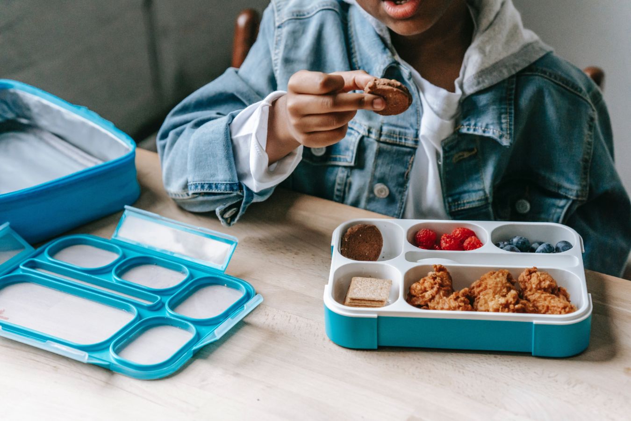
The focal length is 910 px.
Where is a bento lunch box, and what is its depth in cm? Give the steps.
Location: (463, 274)
Opposite edges: (326, 289), (591, 296)
Size in the image = sqrt((591 - 326)^2 + (296 - 289)^2) = 265 px
Real size: about 25.6 cm
Distance from the camera = focal length * real size / size in the image = 910 * 25.6 / 265 = 87.9 cm
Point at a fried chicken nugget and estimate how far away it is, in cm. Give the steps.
Location: (438, 292)
Opposite edges: (410, 285), (470, 303)
Size in the image = sqrt((470 - 410)^2 + (303 - 285)^2) = 63 px
Real size: about 6.1 cm
Distance from the camera = focal length * real size / size in the image = 910 * 6.1 / 63 = 88.1 cm
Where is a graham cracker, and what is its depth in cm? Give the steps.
Location: (368, 292)
Opposite edges: (346, 295), (390, 287)
Size in the image = sqrt((390 - 346)^2 + (295 - 287)^2) = 45 px
Real size: about 4.3 cm
Distance from the camera = focal length * real size / size in the image = 910 * 4.3 / 45 = 87.0 cm
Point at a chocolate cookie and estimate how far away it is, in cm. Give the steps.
Location: (390, 95)
Opposite edges: (369, 81), (407, 106)
Size in the image = sqrt((407 - 369)^2 + (106 - 81)^2) = 45 px
Real size: about 4.6 cm
Distance from the camera = focal length * real size / size in the image = 910 * 4.6 / 45 = 93.0 cm
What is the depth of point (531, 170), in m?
1.186
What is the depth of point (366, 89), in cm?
91.6
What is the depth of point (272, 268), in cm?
100.7
